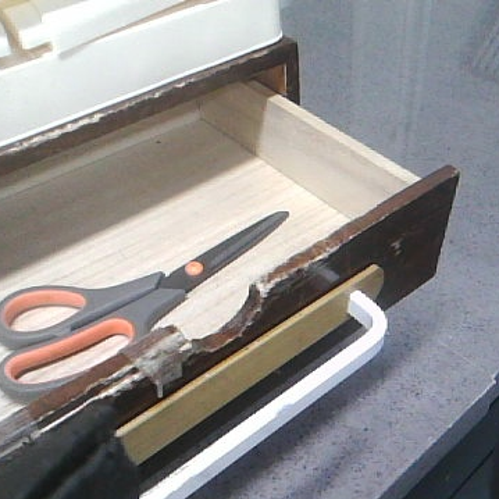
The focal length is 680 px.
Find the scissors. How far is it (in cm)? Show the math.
Location: (127, 309)
Edges: (14, 349), (283, 222)
Size in the image = √((283 - 14)² + (349 - 222)²) = 297 px
True size ≈ 16.9 cm
Depth = focal length · true size / size in the image = 680 · 16.9 / 297 = 38.7 cm
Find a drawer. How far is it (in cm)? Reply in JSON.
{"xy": [99, 202], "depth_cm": 43.8}
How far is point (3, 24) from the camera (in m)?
0.309
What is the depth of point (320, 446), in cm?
45.3
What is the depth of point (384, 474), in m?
0.440
